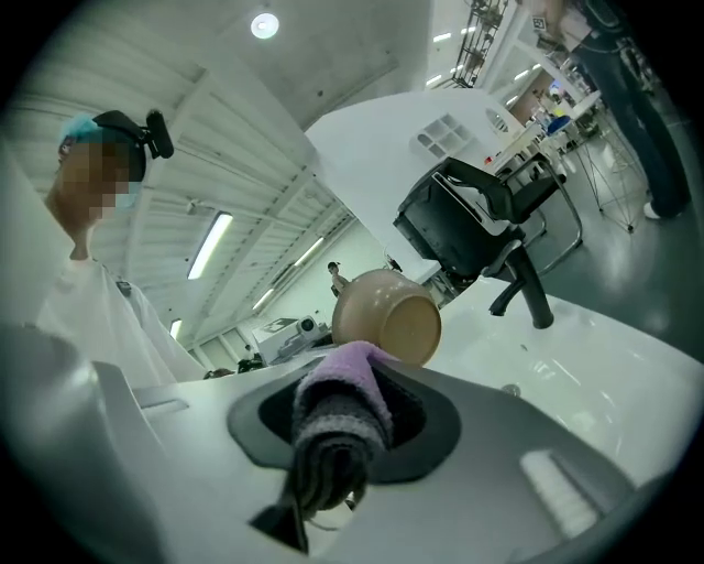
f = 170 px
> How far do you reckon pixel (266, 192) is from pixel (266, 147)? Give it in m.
Around 0.75 m
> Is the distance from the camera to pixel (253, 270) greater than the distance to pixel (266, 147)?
Yes
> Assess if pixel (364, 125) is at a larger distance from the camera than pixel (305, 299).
No
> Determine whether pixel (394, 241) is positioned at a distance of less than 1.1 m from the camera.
No
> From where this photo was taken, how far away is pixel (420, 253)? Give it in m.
Around 1.74 m
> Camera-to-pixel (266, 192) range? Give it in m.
Around 2.21 m
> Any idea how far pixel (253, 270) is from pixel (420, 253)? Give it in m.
Around 3.90 m
